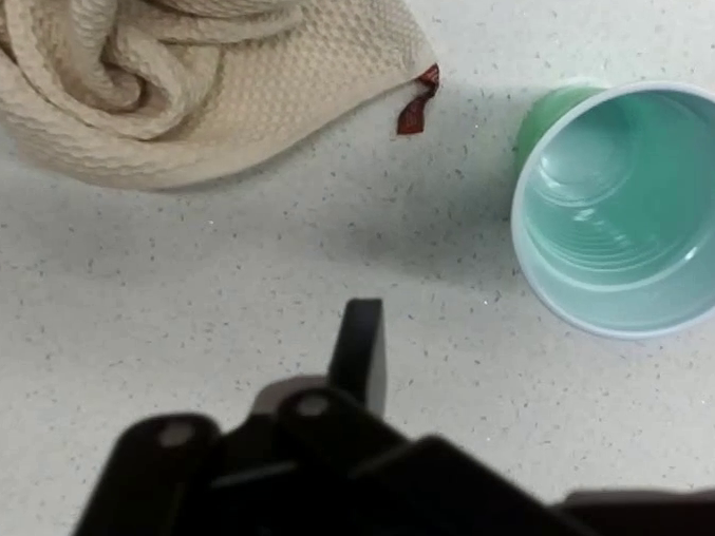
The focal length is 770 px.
**How much distance separates the camera from the spot at pixel x=410, y=75?
A. 358mm B. 241mm C. 109mm D. 162mm**
A

**How far back from the lens is the spot at pixel x=253, y=90?
A. 356mm B. 249mm**
A

**How far is the spot at pixel x=669, y=68 from where the picture was taken?
A. 353mm B. 649mm**
A

**Checking: how far is the spot at pixel x=161, y=35 from my camera right now?
A. 338mm B. 554mm C. 910mm D. 206mm**
A

**Which object has the greater depth, the spot at pixel x=13, y=405 or the spot at pixel x=14, y=84?
A. the spot at pixel x=13, y=405 B. the spot at pixel x=14, y=84**
A

**How far does the camera sit from the spot at pixel x=581, y=410?
A. 184mm B. 422mm C. 121mm D. 279mm**
B

**What is the Euclidean distance between the spot at pixel x=13, y=405 and the spot at pixel x=253, y=90?
A. 104mm B. 49mm C. 221mm D. 23mm**
C

